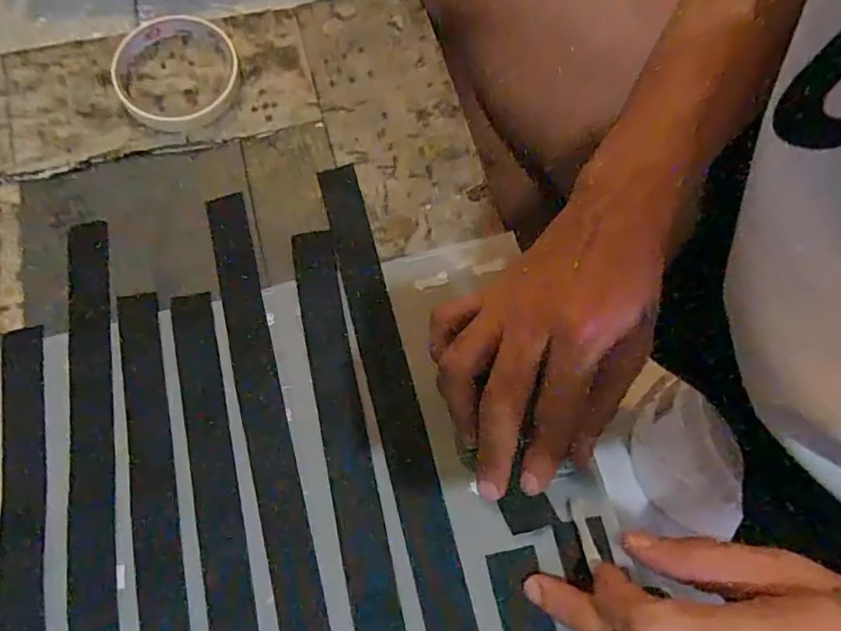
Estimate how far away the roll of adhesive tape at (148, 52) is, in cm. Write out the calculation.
Opposite edges: (109, 70), (240, 70)
Physical size ≈ 9.1 cm
Apparent size = 240 - 109 = 131 px
Focal length ≈ 550 px
Depth = focal length · physical size / apparent size = 550 · 9.1 / 131 = 38.2 cm
